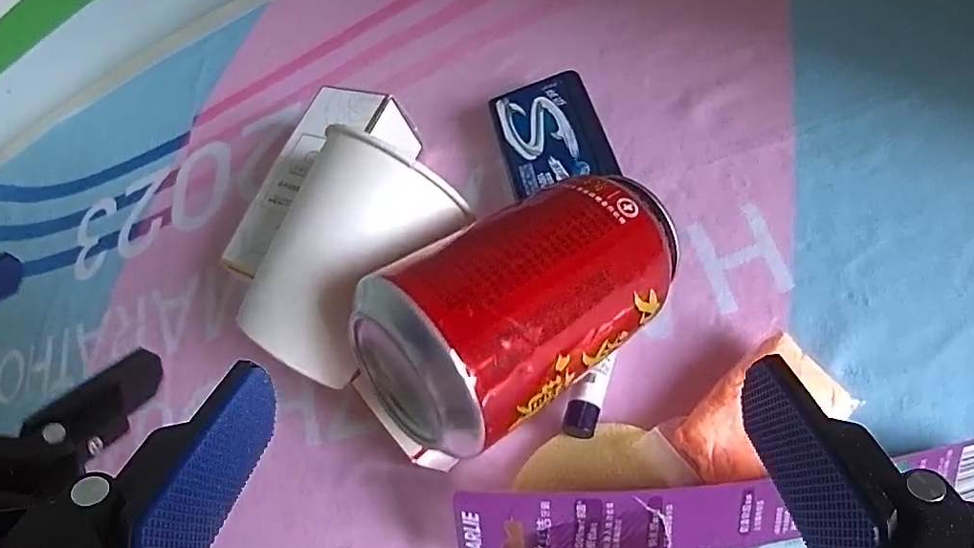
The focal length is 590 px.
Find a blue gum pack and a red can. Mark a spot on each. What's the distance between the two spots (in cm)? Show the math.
Blue gum pack: at (552, 146), depth ≈ 27.3 cm
Red can: at (528, 318), depth ≈ 16.0 cm
Difference in the image plane ≈ 6.1 cm
Depth difference = 27.3 − 16.0 = 11.3 cm
Straight-line distance = √(difference in the image plane² + depth difference²) = √(6.1² + 11.3²) = 12.8 cm
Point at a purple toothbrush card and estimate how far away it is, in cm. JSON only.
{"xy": [691, 524], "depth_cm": 17.2}
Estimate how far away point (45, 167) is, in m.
0.443
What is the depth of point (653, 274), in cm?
19.3
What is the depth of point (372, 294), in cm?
16.1
